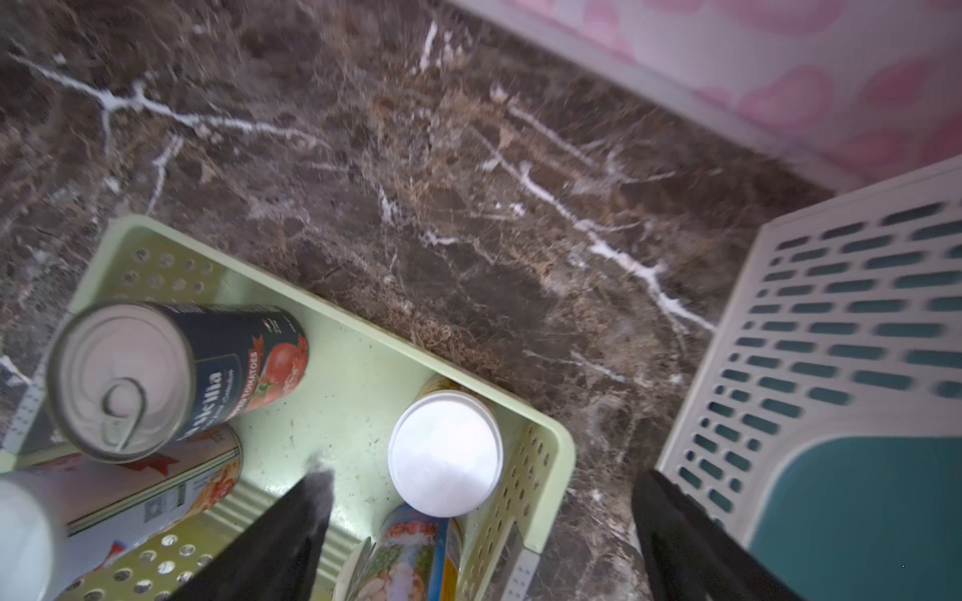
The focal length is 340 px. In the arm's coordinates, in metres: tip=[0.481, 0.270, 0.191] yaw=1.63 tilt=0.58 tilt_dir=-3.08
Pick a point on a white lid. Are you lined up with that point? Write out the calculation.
White lid: at (446, 454)
Where the gripper would land: (479, 415)
Error right in the image ≈ -0.020 m
Error up in the image ≈ -0.021 m
Image right, in the arm's axes = (cos(yaw), sin(yaw)) = (cos(1.63), sin(1.63)) = (-0.059, 0.998)
Image up, in the arm's axes = (-sin(yaw), cos(yaw)) = (-0.998, -0.059)
Move = error right * image right + error up * image up = -0.020 * (-0.059, 0.998) + (-0.021) * (-0.998, -0.059) = (0.022, -0.019) m
Target = tip + move = (0.481, 0.270) + (0.022, -0.019) = (0.503, 0.251) m
Distance to move = sqrt(0.022^2 + (-0.019)^2) = 0.029 m
Lined up (within 0.02 m)? 0.029 >= 0.02, so no
